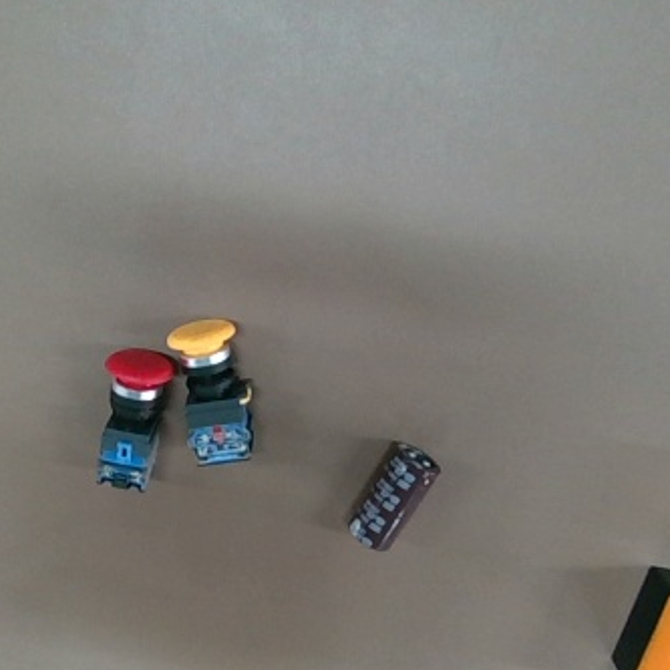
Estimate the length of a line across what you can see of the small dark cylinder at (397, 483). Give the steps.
Real size ≈ 6.5 cm
Opposite edges: (362, 541), (420, 449)
Apparent size = √((420 - 362)² + (541 - 449)²) = 109 px
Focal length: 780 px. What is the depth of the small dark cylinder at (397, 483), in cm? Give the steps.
Distance = focal length · real size / apparent size = 780 · 6.5 / 109 = 46.5 cm
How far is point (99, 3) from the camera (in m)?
0.393
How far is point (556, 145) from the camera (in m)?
0.404
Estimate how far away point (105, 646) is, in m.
0.547
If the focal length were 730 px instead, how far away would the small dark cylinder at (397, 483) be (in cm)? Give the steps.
Distance = focal length · real size / apparent size = 730 · 6.5 / 109 = 43.5 cm
